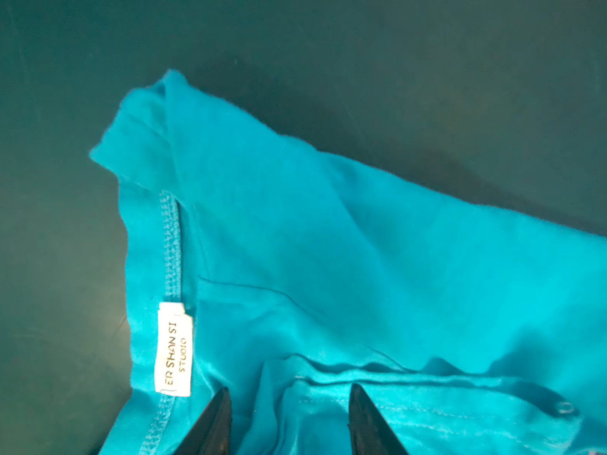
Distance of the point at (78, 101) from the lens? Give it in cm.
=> roughly 9.4 cm
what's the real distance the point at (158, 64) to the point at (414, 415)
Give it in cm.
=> roughly 16.8 cm
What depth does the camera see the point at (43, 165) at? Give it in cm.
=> roughly 9.7 cm
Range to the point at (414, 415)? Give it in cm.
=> roughly 11.0 cm
